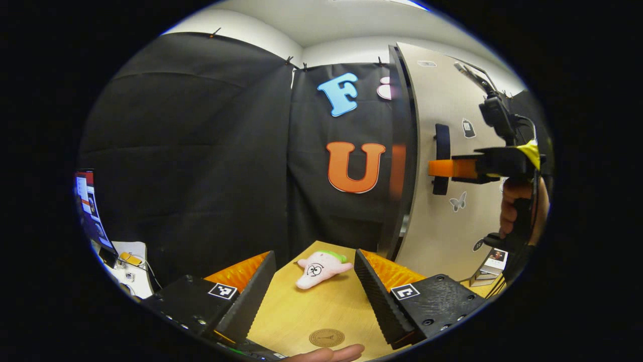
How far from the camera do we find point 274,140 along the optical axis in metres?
0.773

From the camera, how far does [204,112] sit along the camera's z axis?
432 mm

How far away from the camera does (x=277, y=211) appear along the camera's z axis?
0.843 metres

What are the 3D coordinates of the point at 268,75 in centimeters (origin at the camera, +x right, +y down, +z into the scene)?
(-27.9, -65.2, 63.9)

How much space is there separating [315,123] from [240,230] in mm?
760

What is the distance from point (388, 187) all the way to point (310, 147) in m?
0.492

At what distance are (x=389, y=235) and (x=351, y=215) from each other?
47.6 cm

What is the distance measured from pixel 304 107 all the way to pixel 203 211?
83.1cm

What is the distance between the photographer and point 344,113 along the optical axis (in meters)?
0.830

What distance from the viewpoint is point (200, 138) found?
1.466ft

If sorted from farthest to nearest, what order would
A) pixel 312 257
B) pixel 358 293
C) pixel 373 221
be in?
pixel 373 221
pixel 312 257
pixel 358 293

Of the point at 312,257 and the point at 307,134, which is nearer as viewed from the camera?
the point at 312,257

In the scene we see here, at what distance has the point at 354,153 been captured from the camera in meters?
0.823

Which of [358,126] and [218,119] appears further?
[358,126]

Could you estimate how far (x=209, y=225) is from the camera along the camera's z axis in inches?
20.03

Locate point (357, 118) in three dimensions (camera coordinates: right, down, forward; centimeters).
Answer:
(20.6, -40.8, 81.1)

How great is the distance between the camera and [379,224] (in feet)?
2.605

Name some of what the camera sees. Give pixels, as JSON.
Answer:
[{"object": "wooden table", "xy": [296, 311]}, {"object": "pale cabinet door", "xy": [447, 221]}, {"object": "round coaster", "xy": [326, 337]}]
